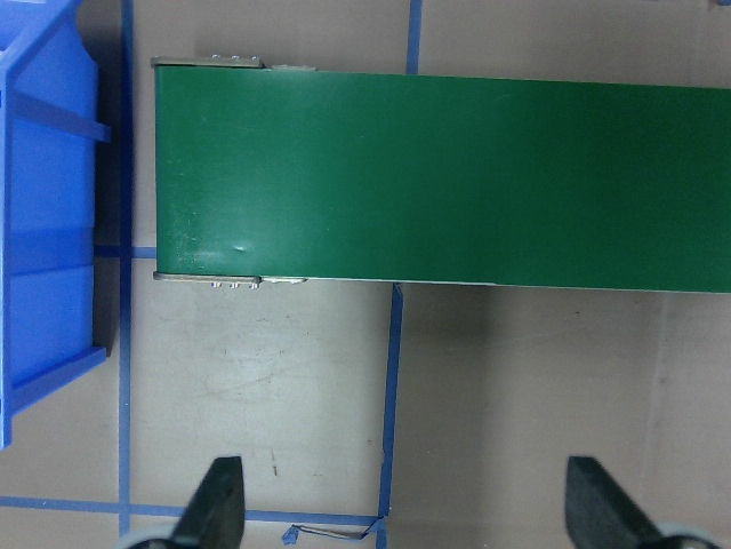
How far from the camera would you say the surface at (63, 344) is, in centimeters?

Depth: 41.6 centimeters.

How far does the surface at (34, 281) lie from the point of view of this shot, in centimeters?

The depth is 37.0 centimeters.

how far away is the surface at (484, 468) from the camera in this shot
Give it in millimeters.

I'd say 488 millimeters.

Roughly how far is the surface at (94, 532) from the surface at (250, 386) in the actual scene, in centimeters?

Around 20.4 centimeters.

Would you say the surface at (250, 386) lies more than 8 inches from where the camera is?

yes

